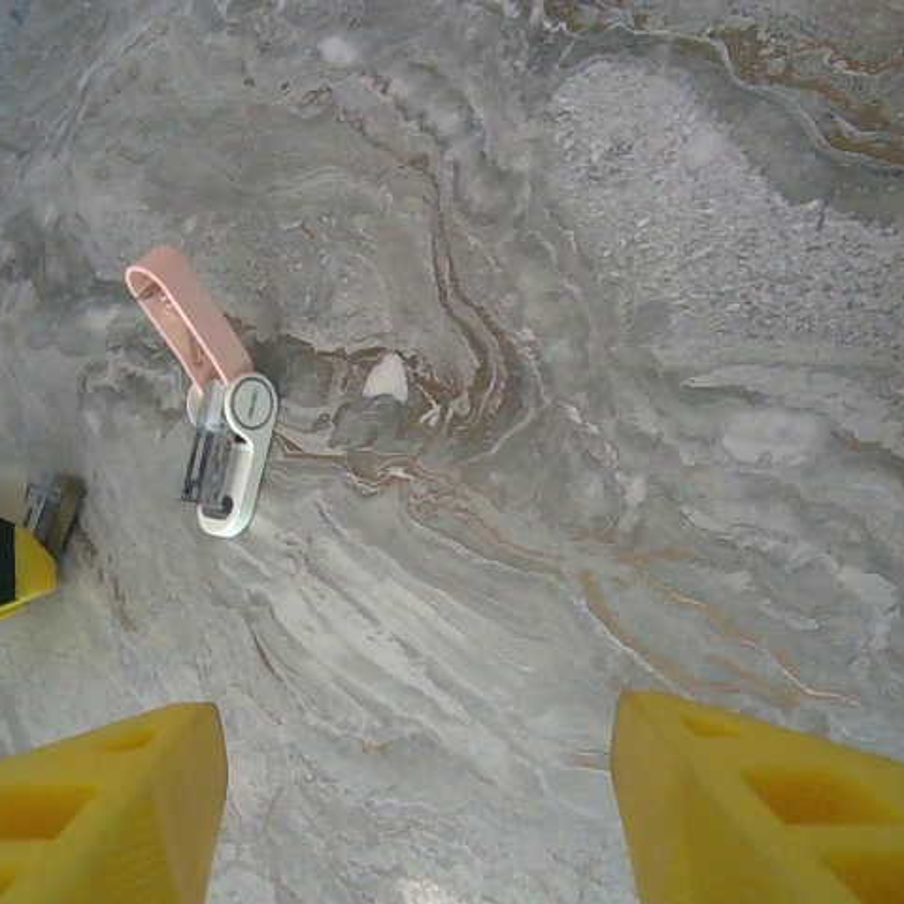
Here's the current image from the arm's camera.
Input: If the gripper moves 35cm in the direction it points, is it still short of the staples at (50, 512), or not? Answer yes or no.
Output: no
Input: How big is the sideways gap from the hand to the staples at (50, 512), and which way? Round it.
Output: Best guess: 19cm to the left.
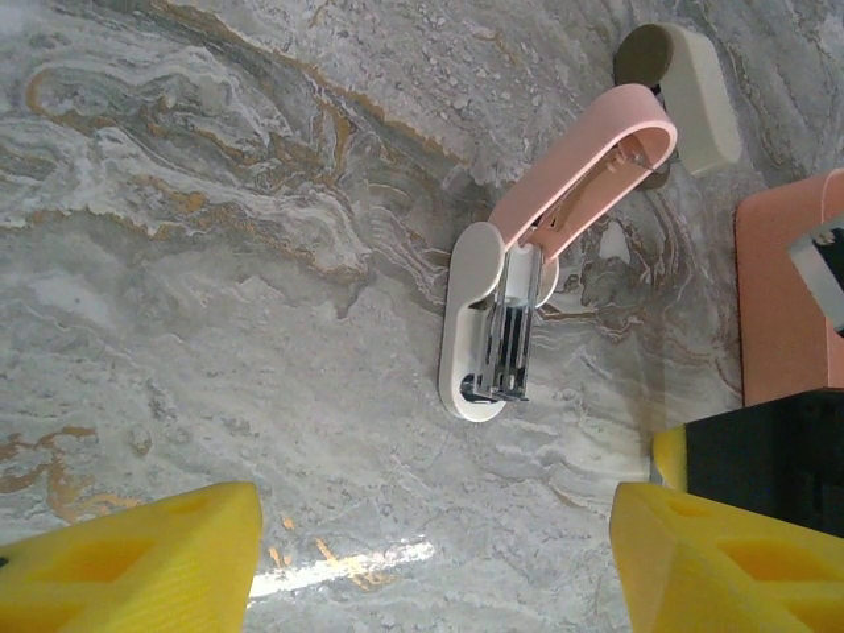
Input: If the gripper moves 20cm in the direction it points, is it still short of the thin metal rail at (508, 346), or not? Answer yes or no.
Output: no
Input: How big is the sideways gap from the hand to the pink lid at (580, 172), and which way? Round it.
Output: Best guess: 4cm to the right.
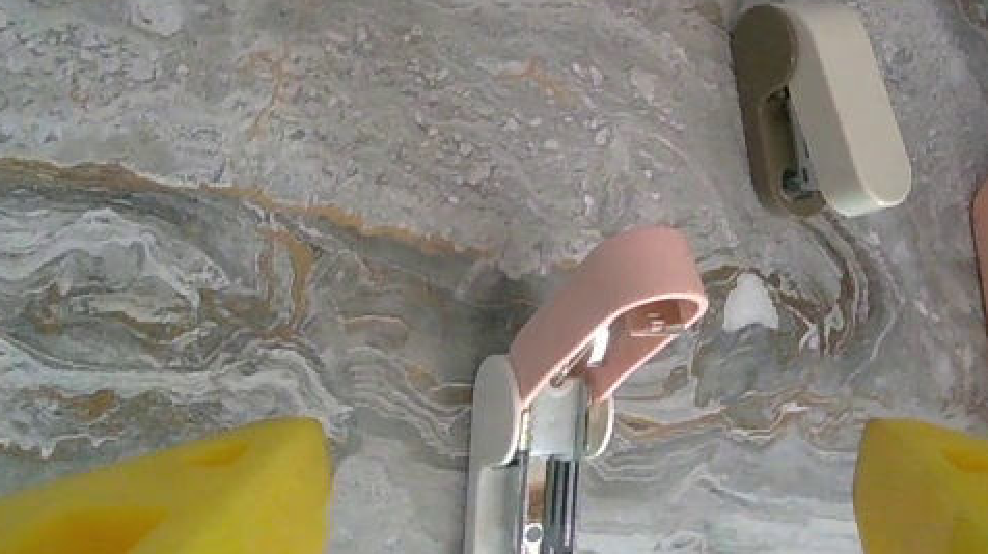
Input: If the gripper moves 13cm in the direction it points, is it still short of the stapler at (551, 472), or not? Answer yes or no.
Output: no
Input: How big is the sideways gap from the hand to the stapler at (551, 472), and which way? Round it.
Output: Best guess: 1cm to the left.
